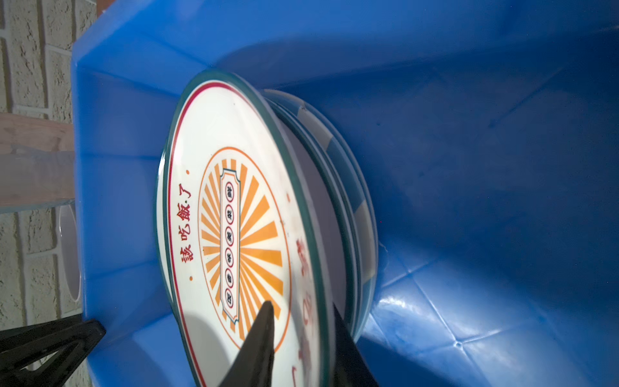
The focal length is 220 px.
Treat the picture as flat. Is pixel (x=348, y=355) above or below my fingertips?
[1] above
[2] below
[2] below
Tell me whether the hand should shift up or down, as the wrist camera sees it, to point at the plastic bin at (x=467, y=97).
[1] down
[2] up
[2] up
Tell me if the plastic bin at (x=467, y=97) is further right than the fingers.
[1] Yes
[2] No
[1] Yes
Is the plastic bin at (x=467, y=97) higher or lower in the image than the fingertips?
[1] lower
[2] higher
[2] higher
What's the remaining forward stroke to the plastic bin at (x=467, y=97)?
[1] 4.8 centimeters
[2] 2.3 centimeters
[1] 4.8 centimeters
